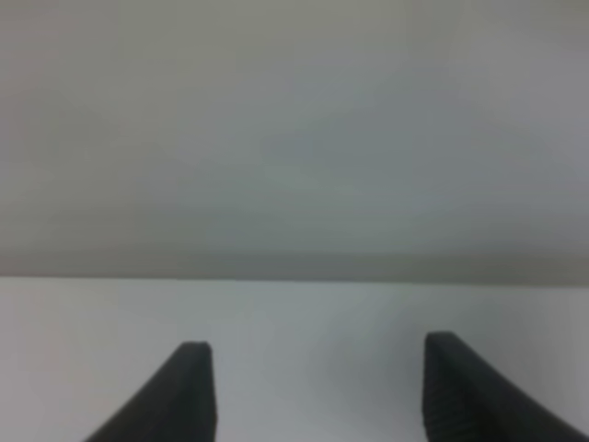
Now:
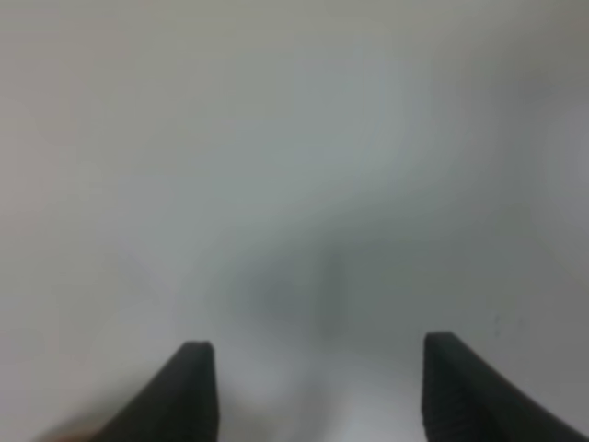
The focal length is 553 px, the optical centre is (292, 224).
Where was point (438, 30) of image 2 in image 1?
[325, 301]
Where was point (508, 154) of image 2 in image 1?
[369, 382]
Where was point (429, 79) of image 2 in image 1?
[319, 333]
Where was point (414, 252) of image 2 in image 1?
out of view
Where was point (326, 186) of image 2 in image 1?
[252, 407]
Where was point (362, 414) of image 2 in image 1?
out of view
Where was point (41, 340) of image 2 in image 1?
out of view
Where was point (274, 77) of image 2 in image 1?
[221, 333]
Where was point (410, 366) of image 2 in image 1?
out of view
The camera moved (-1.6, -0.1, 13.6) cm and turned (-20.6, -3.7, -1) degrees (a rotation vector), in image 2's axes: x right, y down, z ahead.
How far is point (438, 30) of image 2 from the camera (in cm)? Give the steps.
In image 1: (325, 301)
Lens distortion: small
With the camera's turn undone = (325, 301) rotated by (20.6, 3.7, 1) degrees = (363, 100)
Disparity in x = 363 − 438 = -75 px
Pixels from centre = 363 − 292 = 71 px
Depth = (focal length × move right − pixels from centre × move ahead) ÷ disparity = (553 × (-1.6) − 71 × 13.6) ÷ (-75) = (-884.8 − 965.6) ÷ (-75) = -1850.4 ÷ (-75) = 24.7 cm
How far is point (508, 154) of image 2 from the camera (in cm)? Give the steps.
In image 1: (369, 382)
Lens distortion: small
With the camera's turn undone = (369, 382) rotated by (20.6, 3.7, 1) degrees = (402, 181)
Disparity in x = 402 − 508 = -106 px
Pixels from centre = 402 − 292 = 110 px
Depth = (focal length × move right − pixels from centre × move ahead) ÷ disparity = (553 × (-1.6) − 110 × 13.6) ÷ (-106) = (-884.8 − 1496) ÷ (-106) = -2380.8 ÷ (-106) = 22.5 cm
